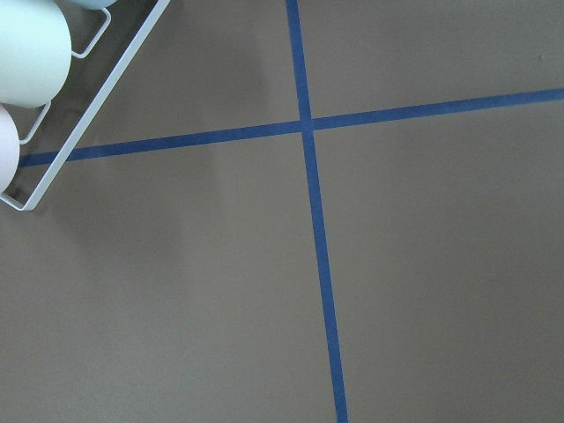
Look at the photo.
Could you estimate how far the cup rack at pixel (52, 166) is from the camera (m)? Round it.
The camera is separated from the cup rack at pixel (52, 166) by 0.33 metres.
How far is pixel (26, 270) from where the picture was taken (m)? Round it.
Seen from the camera, pixel (26, 270) lies at a depth of 0.35 metres.
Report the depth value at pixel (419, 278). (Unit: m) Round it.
Along the camera's viewing axis, pixel (419, 278) is 0.35 metres out.
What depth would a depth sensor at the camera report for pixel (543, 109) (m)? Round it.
From the lens, pixel (543, 109) is about 0.34 metres away.
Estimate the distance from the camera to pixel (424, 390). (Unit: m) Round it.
Pixel (424, 390) is at a depth of 0.35 metres.
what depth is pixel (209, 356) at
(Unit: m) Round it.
Along the camera's viewing axis, pixel (209, 356) is 0.35 metres out.
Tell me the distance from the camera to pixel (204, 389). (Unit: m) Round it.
The depth at pixel (204, 389) is 0.35 metres.
